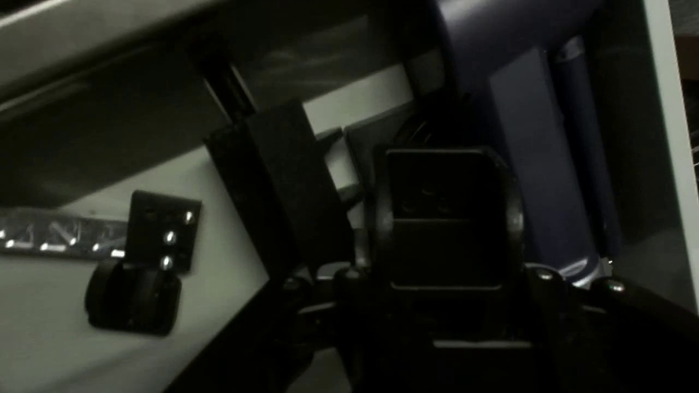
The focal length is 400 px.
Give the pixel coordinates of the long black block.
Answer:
(295,185)
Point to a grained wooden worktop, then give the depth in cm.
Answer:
I can't answer that: there isn't a grained wooden worktop in the photo.
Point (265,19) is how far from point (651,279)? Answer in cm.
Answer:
~23.4 centimeters
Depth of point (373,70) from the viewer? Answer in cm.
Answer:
~20.2 centimeters
